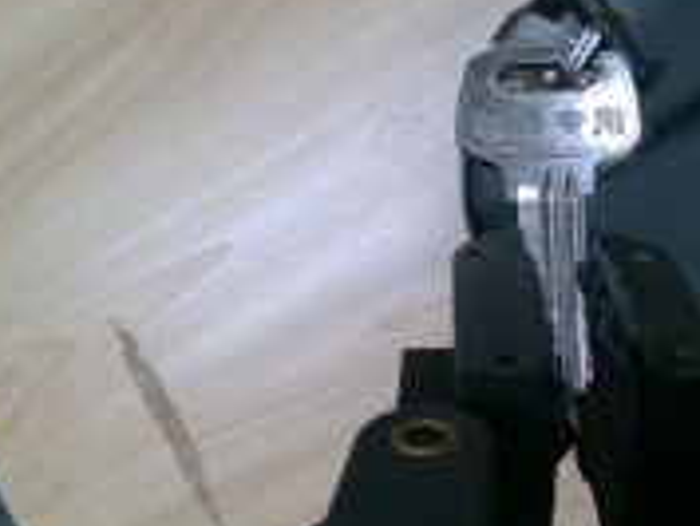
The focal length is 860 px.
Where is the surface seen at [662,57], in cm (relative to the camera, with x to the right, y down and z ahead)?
(10.6, -7.0, 28.1)

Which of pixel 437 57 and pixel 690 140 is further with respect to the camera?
pixel 437 57

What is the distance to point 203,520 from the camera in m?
0.32

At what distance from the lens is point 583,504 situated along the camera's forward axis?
11.34 inches

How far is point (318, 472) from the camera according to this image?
312mm

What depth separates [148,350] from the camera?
32.9 centimetres

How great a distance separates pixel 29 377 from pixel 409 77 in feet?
0.59

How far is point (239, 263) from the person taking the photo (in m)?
0.32

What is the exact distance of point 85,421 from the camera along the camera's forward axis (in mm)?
335

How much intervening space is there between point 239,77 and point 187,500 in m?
0.16

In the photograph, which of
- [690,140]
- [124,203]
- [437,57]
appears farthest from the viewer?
[124,203]

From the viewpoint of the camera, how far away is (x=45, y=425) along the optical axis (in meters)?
0.34

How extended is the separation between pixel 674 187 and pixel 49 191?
228mm

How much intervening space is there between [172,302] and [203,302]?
12mm

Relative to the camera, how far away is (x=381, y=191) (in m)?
0.31

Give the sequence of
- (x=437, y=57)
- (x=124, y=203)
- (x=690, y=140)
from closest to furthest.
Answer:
1. (x=690, y=140)
2. (x=437, y=57)
3. (x=124, y=203)

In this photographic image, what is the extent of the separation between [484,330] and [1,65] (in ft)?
1.00

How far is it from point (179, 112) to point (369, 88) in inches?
2.79

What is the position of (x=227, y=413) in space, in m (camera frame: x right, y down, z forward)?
(-0.043, 0.055, 0.321)

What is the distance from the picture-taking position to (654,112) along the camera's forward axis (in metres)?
0.28

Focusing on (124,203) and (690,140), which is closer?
(690,140)

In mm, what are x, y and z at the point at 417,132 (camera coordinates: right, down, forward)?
(25, -46, 304)

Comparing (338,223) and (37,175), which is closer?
(338,223)
